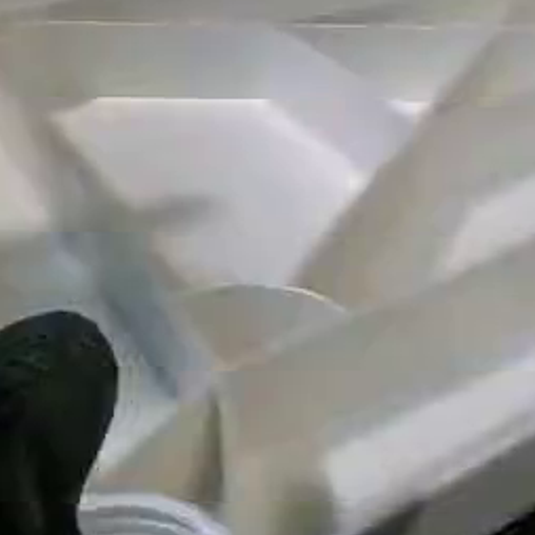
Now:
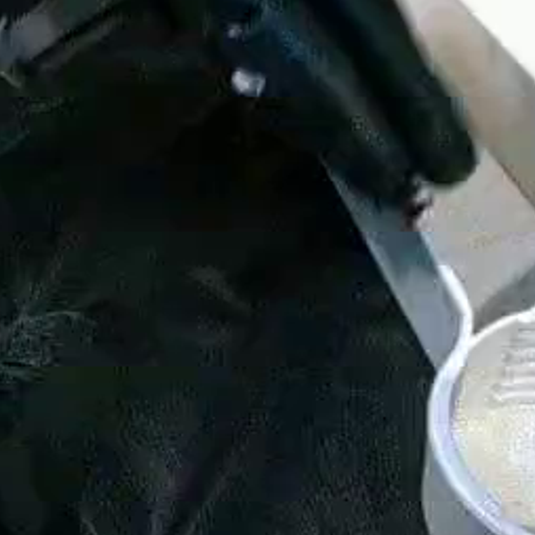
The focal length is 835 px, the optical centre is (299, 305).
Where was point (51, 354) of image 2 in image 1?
on the gripper
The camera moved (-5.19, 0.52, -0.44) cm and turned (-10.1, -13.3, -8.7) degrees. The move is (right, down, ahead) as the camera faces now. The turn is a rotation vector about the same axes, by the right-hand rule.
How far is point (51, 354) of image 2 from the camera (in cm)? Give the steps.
Same point in image 1: it moves with the camera, so can't triangulate
Estimated depth ≈ 8.8 cm
